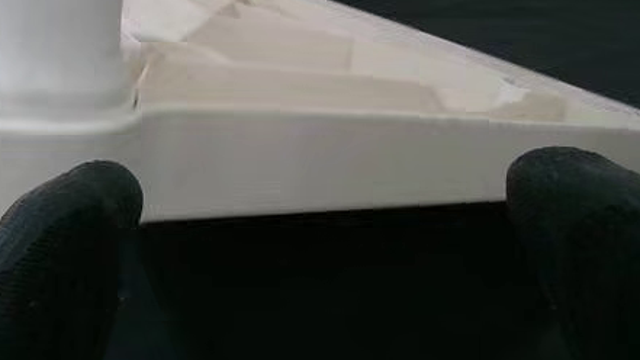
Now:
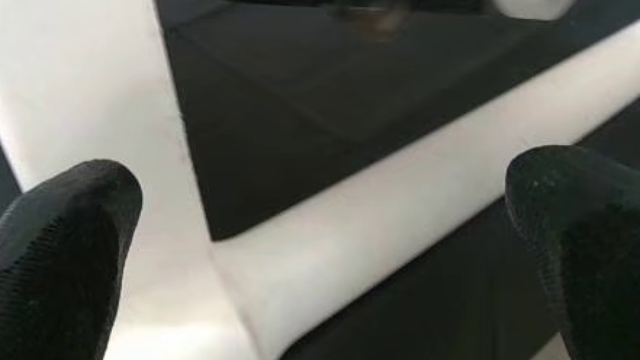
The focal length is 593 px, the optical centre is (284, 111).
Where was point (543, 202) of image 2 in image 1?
on the gripper
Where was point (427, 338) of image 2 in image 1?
out of view
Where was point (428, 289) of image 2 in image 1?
out of view
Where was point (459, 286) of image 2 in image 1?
out of view
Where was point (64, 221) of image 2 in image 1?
on the gripper
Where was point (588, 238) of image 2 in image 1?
on the gripper
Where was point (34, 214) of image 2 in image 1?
on the gripper
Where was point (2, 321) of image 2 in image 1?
on the gripper
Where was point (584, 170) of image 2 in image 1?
on the gripper
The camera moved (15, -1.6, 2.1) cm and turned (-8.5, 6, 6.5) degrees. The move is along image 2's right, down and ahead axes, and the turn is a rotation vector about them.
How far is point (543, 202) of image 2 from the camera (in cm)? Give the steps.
Match in image 1: it moves with the camera, so can't triangulate
Depth by eye ≈ 8.8 cm
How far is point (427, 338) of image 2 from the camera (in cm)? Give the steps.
Match in image 1: out of view, so can't triangulate
Depth by eye ≈ 25.4 cm
